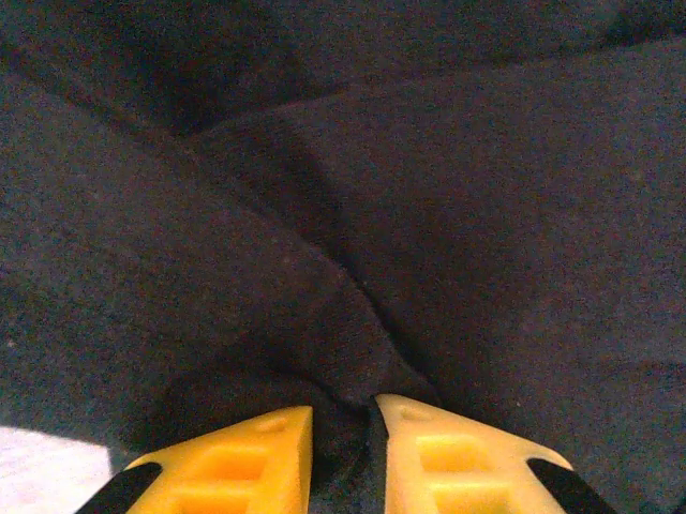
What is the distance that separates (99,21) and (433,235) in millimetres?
73

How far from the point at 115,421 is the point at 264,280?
1.54 inches

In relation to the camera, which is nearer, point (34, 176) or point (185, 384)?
point (34, 176)

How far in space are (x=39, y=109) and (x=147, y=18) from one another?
0.02m

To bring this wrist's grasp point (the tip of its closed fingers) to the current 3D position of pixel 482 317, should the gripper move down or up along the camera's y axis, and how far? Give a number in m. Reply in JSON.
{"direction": "up", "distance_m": 0.021}

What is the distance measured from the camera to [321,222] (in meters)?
0.09

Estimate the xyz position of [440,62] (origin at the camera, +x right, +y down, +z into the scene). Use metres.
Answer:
(0.020, -0.039, 0.083)

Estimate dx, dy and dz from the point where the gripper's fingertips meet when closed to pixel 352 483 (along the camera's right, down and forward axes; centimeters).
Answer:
(0.2, 1.7, 0.2)

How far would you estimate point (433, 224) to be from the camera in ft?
0.30

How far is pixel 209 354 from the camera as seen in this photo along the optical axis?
0.283 ft

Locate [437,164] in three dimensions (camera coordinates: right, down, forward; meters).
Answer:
(0.021, -0.020, 0.088)

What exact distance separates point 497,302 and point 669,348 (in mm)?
44

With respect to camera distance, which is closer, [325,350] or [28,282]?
[28,282]

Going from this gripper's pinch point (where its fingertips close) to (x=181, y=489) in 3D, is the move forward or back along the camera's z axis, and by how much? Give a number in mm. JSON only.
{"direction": "back", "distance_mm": 35}

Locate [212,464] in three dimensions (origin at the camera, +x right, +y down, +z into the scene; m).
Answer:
(-0.021, 0.034, 0.070)

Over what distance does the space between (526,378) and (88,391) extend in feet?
0.31

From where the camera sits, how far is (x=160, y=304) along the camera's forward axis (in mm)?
79

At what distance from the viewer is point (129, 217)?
73 millimetres

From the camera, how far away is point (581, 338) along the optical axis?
99mm

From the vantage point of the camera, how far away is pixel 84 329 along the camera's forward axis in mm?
73

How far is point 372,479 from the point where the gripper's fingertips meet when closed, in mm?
16

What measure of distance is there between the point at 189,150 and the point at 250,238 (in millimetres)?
20

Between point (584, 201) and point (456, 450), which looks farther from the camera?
point (584, 201)

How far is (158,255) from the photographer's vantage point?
7.6cm

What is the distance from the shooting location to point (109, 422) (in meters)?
0.08
